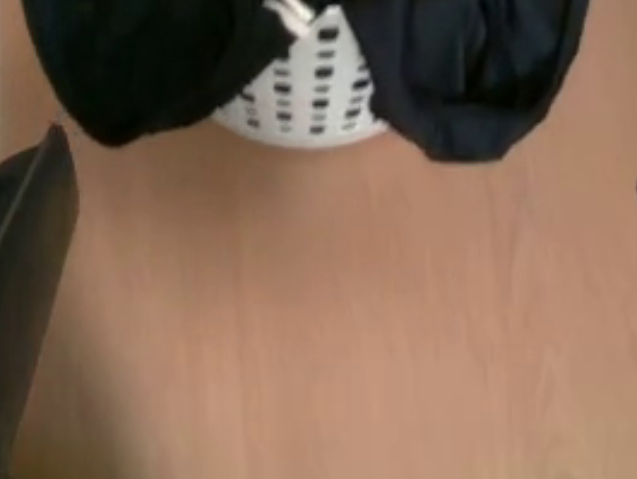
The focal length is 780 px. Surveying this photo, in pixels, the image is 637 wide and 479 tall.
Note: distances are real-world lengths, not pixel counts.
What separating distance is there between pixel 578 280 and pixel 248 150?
1.187 ft

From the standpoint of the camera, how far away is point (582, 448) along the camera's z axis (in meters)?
0.751

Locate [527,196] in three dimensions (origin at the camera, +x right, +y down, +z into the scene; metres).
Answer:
(0.217, -0.046, 0.814)

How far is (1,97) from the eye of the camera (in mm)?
819

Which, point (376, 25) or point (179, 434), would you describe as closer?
point (376, 25)

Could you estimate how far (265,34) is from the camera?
0.463 meters

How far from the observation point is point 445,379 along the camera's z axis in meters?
0.762

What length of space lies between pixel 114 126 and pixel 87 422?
0.352m

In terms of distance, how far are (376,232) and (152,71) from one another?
1.186ft

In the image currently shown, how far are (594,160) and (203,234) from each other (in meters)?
0.420

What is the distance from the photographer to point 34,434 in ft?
2.413

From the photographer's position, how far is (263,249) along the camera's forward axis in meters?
0.786

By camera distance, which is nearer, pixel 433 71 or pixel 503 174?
pixel 433 71

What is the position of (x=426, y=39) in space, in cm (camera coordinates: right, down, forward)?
(7.1, -13.1, 50.6)

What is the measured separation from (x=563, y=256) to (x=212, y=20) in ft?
1.563

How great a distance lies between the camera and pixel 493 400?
0.758m

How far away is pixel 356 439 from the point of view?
2.440ft

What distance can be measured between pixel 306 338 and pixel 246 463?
0.424 feet

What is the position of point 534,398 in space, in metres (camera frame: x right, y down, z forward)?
(0.208, 0.152, 0.761)

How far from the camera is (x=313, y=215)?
0.798m
